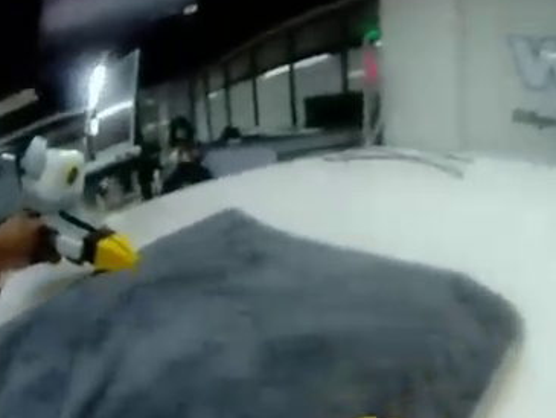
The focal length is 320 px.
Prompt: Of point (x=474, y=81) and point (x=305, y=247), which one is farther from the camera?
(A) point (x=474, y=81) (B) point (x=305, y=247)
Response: (A)

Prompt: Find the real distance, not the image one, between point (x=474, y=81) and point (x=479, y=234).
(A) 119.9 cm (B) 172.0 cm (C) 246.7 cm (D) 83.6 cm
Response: (C)

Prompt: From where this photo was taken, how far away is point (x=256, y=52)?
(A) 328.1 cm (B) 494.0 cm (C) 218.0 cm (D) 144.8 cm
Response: (B)

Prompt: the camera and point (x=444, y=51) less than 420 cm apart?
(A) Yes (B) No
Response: (A)

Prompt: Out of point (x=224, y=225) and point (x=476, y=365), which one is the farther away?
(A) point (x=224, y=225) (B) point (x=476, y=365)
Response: (A)

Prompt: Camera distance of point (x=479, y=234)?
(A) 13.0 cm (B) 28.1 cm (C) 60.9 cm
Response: (B)

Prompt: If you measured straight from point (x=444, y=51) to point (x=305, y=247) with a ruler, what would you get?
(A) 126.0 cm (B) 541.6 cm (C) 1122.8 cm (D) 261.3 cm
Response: (D)

